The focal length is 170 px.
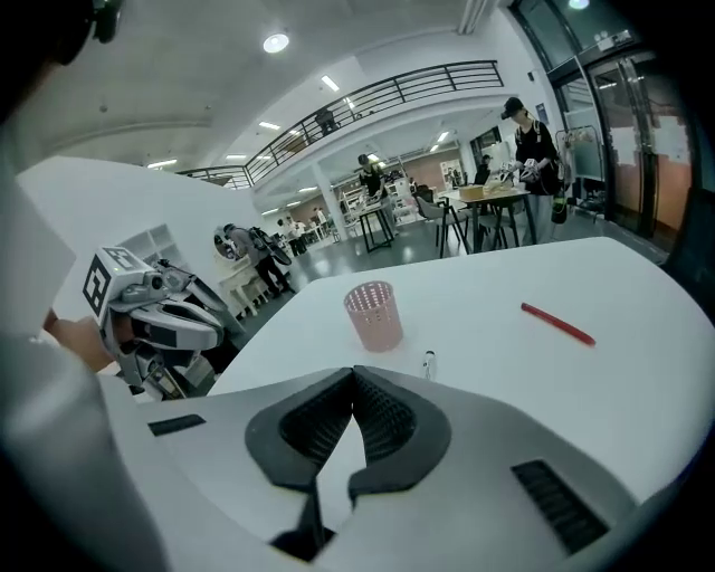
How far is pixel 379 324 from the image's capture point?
0.272 metres

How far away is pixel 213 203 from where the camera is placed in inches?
92.64

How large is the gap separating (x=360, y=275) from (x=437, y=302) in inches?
12.63

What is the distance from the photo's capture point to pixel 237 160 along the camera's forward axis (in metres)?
4.144

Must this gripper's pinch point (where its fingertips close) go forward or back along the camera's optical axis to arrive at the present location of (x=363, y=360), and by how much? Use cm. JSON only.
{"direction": "forward", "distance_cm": 18.9}

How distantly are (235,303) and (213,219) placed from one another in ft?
5.001

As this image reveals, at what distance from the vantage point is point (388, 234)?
3.289 m

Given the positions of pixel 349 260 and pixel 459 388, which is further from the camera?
pixel 349 260

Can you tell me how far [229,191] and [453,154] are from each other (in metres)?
6.260

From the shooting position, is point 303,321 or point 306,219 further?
point 306,219

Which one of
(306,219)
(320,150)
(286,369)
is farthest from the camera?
(306,219)

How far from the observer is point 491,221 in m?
1.389

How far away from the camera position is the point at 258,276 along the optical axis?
2825 millimetres

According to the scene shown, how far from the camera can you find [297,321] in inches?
19.48

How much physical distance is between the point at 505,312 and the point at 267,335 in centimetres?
60.2

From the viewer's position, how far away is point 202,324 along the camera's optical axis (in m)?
0.150

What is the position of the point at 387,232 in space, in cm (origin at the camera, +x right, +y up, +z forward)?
(64.5, 101.7, 324.2)

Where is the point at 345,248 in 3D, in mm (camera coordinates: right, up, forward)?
(-215, 871, 4074)

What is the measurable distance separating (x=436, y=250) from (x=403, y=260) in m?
0.508

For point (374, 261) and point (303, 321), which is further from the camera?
point (374, 261)

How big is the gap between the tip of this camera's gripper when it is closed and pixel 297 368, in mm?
279

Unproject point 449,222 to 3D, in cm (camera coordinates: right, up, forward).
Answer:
(114.3, 73.8, 181.6)

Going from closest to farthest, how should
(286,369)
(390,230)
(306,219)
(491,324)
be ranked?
(491,324), (286,369), (390,230), (306,219)

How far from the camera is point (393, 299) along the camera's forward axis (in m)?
0.275

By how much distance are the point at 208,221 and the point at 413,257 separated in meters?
3.398

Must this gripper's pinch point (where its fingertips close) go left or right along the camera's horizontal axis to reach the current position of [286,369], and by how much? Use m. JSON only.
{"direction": "left", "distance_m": 0.142}

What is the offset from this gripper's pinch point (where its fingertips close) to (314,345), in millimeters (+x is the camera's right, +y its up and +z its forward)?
(-86, -91, 269)
